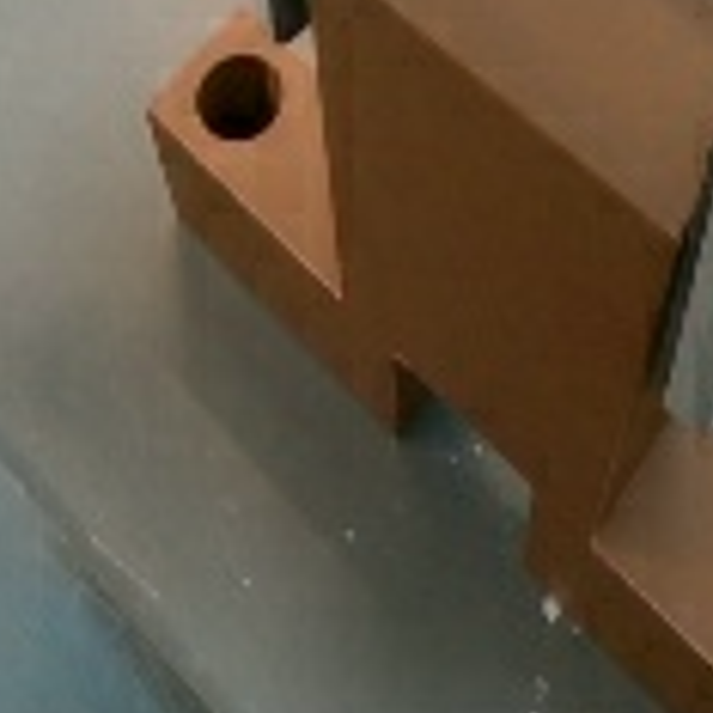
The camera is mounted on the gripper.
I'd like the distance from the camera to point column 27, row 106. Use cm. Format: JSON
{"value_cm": 25.6}
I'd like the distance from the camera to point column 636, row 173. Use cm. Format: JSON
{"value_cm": 10.8}
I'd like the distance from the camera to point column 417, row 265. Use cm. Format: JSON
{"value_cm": 15.6}
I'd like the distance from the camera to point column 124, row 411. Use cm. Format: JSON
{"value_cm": 21.9}
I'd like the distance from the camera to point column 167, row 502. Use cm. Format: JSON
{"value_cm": 21.0}
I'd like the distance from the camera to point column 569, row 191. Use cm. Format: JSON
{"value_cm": 11.4}
